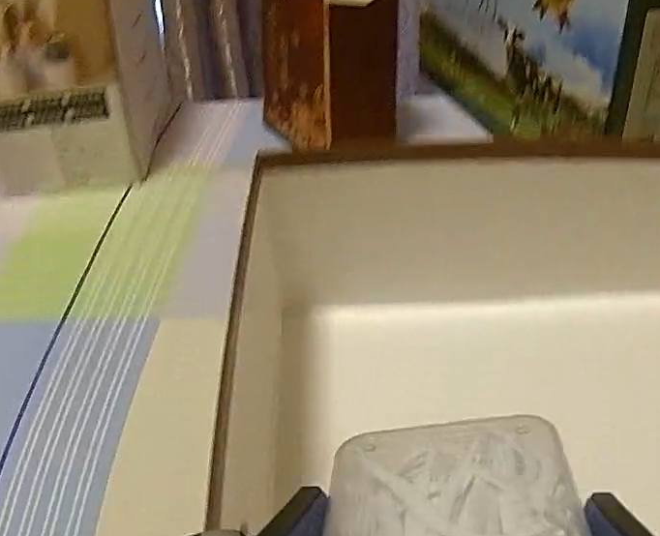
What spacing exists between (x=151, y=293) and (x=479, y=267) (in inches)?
8.43

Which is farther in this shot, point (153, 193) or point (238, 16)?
point (238, 16)

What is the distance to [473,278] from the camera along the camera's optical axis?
16.74 inches

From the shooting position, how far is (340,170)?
379 millimetres

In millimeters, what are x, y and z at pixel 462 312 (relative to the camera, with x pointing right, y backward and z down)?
(80, -435, 26)

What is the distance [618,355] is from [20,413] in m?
0.359

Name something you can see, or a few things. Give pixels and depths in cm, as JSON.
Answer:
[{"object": "large open box", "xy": [516, 183], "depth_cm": 38.1}, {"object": "dark red box", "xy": [326, 44], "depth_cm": 48.4}, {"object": "checked cloth", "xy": [24, 334], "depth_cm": 45.2}, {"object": "green-and-white milk carton", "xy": [574, 7], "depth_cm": 43.5}, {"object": "white carton", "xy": [58, 65], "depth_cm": 49.2}]

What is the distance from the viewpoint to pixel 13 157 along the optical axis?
54.2cm

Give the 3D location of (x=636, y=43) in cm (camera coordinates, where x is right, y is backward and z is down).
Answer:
(18.4, -40.7, -14.4)

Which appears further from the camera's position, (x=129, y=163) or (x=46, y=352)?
(x=129, y=163)

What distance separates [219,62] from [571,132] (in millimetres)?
1086

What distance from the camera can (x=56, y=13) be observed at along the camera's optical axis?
0.466 m

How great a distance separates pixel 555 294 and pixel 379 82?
0.213m

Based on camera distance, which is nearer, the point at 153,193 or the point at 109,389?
the point at 109,389

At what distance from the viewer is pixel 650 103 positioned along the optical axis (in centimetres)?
44.3

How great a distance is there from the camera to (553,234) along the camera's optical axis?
40.2 centimetres

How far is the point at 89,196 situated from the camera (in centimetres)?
56.3

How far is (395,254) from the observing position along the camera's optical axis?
1.361ft
